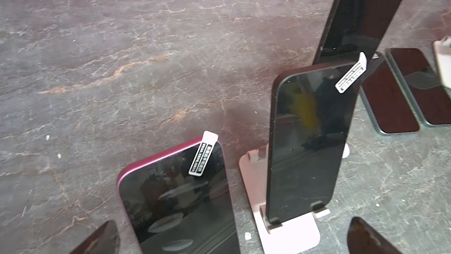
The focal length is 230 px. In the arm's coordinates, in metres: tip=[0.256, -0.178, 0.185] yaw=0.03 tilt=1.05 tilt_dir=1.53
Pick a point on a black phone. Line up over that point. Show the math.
Black phone: pixel (434, 107)
Where the gripper would land: (213, 247)
Offset right in the image ≈ 0.351 m
Offset up in the image ≈ 0.182 m
Image right, in the arm's axes = (cos(yaw), sin(yaw)) = (cos(0.03), sin(0.03)) = (1.000, 0.030)
Image up, in the arm's axes = (-sin(yaw), cos(yaw)) = (-0.030, 1.000)
Move = offset right × image right + offset up × image up = 0.351 × (1.000, 0.030) + 0.182 × (-0.030, 1.000) = (0.346, 0.193) m
Goal = tip + move = (0.256, -0.178) + (0.346, 0.193) = (0.602, 0.015) m
Distance to move = √(0.346² + 0.193²) = 0.396 m
Lined up already (within 0.02 m)? 0.396 ≥ 0.02, so no
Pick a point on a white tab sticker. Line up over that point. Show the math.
White tab sticker: pixel (352, 75)
Where the gripper would land: (213, 247)
Offset right in the image ≈ 0.089 m
Offset up in the image ≈ 0.095 m
Image right, in the arm's axes = (cos(yaw), sin(yaw)) = (cos(0.03), sin(0.03)) = (1.000, 0.030)
Image up, in the arm's axes = (-sin(yaw), cos(yaw)) = (-0.030, 1.000)
Move = offset right × image right + offset up × image up = 0.089 × (1.000, 0.030) + 0.095 × (-0.030, 1.000) = (0.086, 0.098) m
Goal = tip + move = (0.256, -0.178) + (0.086, 0.098) = (0.342, -0.080) m
Distance to move = √(0.086² + 0.098²) = 0.130 m
Lined up already (within 0.02 m)? 0.130 ≥ 0.02, so no
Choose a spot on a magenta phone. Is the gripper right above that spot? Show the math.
Magenta phone: pixel (177, 206)
Where the gripper would land: (213, 247)
Offset right in the image ≈ -0.028 m
Offset up in the image ≈ 0.022 m
Image right, in the arm's axes = (cos(yaw), sin(yaw)) = (cos(0.03), sin(0.03)) = (1.000, 0.030)
Image up, in the arm's axes = (-sin(yaw), cos(yaw)) = (-0.030, 1.000)
Move = offset right × image right + offset up × image up = -0.028 × (1.000, 0.030) + 0.022 × (-0.030, 1.000) = (-0.029, 0.021) m
Goal = tip + move = (0.256, -0.178) + (-0.029, 0.021) = (0.227, -0.157) m
Distance to move = √((-0.029)² + 0.021²) = 0.036 m
Lined up (within 0.02 m)? 0.036 ≥ 0.02, so no
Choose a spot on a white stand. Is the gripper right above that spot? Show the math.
White stand: pixel (289, 239)
Where the gripper would land: (213, 247)
Offset right in the image ≈ 0.085 m
Offset up in the image ≈ 0.009 m
Image right, in the arm's axes = (cos(yaw), sin(yaw)) = (cos(0.03), sin(0.03)) = (1.000, 0.030)
Image up, in the arm's axes = (-sin(yaw), cos(yaw)) = (-0.030, 1.000)
Move = offset right × image right + offset up × image up = 0.085 × (1.000, 0.030) + 0.009 × (-0.030, 1.000) = (0.085, 0.012) m
Goal = tip + move = (0.256, -0.178) + (0.085, 0.012) = (0.341, -0.166) m
Distance to move = √(0.085² + 0.012²) = 0.086 m
Lined up (within 0.02 m)? 0.086 ≥ 0.02, so no
